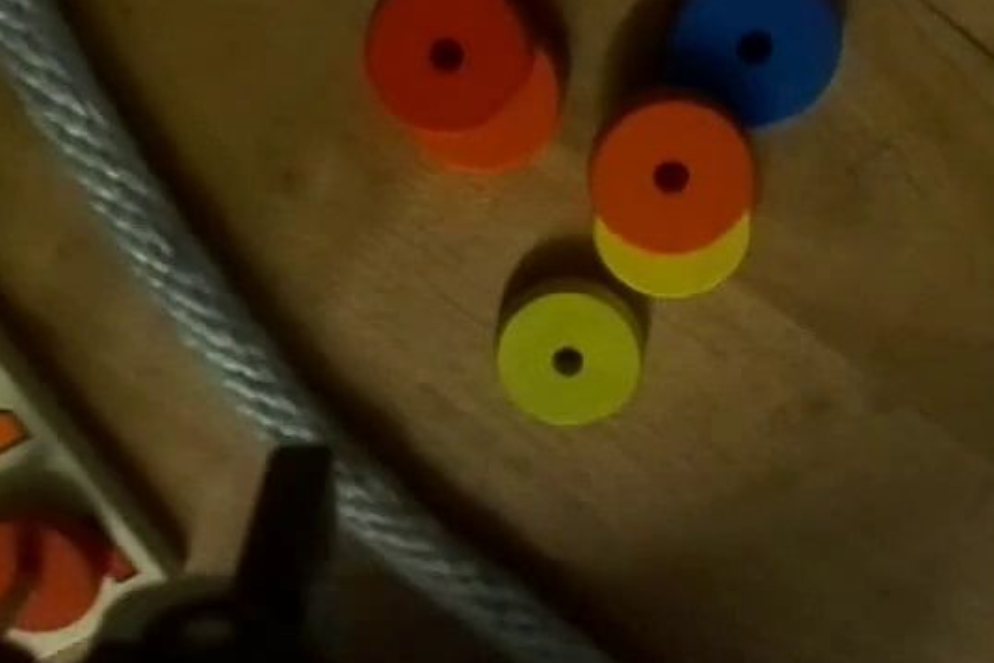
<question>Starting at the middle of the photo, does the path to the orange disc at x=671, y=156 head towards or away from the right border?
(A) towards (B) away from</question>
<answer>A</answer>
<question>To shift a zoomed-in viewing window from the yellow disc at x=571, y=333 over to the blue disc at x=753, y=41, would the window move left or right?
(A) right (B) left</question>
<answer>A</answer>
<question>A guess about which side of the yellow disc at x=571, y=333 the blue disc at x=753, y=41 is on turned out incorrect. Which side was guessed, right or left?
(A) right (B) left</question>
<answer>B</answer>
